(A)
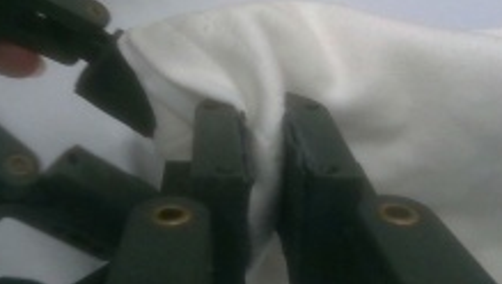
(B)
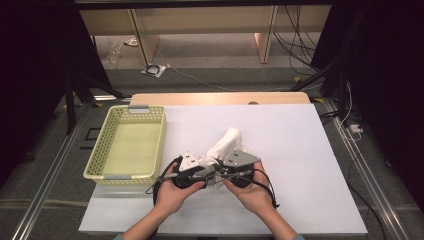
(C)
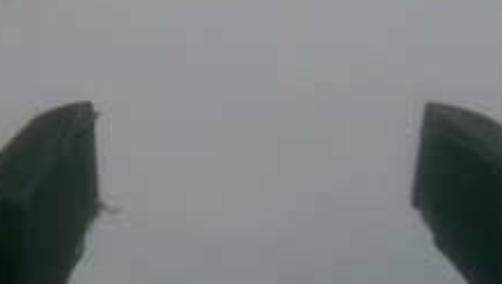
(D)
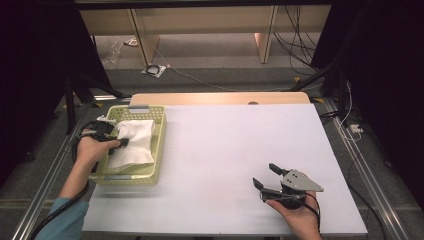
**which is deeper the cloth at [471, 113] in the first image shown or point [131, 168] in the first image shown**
point [131, 168] in the first image shown

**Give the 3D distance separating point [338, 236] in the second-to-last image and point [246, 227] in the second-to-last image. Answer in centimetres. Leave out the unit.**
3.4

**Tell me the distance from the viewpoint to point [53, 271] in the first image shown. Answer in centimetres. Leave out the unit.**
17.2

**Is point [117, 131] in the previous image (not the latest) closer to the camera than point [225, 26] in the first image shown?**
nope

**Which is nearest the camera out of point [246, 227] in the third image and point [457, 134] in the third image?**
point [457, 134] in the third image

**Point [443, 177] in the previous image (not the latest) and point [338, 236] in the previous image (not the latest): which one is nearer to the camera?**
point [443, 177] in the previous image (not the latest)

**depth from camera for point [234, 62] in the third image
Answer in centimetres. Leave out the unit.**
28.0

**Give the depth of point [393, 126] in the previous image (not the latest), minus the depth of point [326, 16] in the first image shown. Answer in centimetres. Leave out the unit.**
11.7

